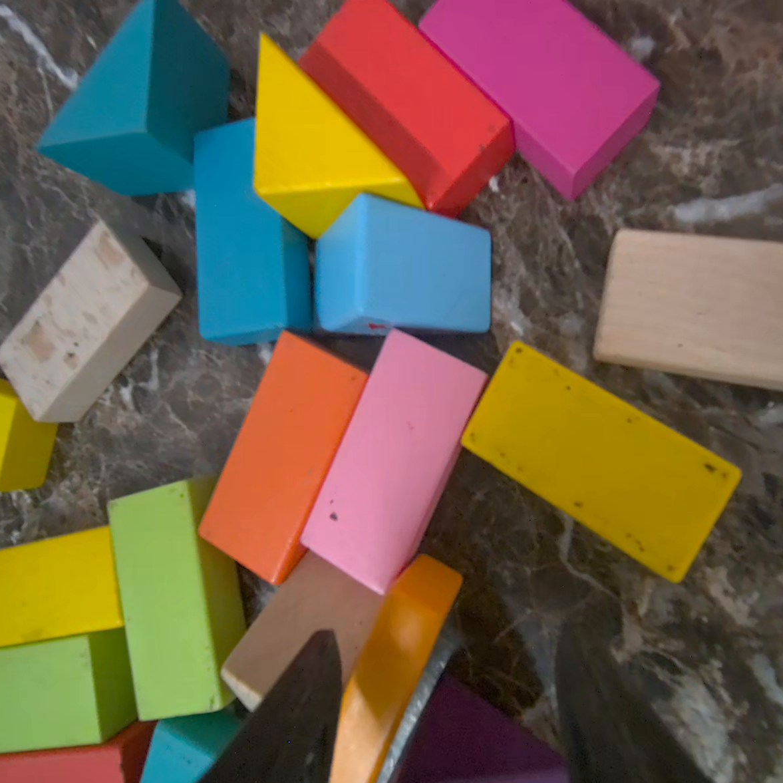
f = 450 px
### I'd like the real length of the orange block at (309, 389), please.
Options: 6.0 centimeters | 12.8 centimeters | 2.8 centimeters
6.0 centimeters

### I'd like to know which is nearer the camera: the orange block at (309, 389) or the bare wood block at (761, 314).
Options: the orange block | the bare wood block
the bare wood block

